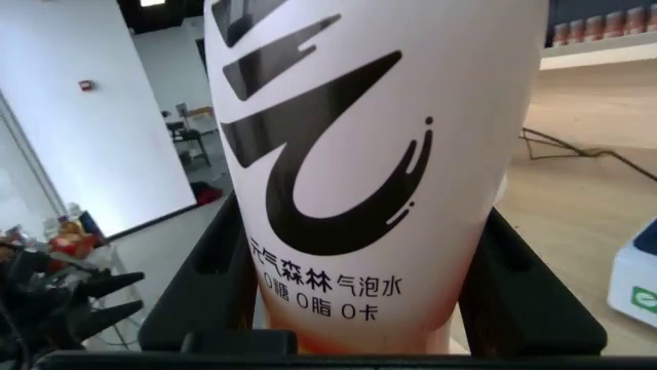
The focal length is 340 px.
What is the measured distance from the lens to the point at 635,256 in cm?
24.1

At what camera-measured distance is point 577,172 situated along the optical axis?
1.605 ft

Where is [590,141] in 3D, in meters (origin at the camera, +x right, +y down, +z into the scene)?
(0.432, -0.072, 0.545)

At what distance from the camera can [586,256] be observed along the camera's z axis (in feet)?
1.099

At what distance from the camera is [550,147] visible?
1.919 feet

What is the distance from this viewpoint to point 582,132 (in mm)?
557

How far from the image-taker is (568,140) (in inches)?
22.73

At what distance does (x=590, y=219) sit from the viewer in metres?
0.385

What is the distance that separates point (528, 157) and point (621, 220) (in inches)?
8.84

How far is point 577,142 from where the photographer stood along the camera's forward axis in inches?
22.18

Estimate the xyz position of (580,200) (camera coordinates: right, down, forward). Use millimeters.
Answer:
(323, 20, 424)

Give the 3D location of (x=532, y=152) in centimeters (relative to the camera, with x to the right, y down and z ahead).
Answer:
(36.2, -5.8, 58.9)

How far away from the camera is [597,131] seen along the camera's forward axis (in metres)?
0.537

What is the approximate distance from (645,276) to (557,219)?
18.2 cm
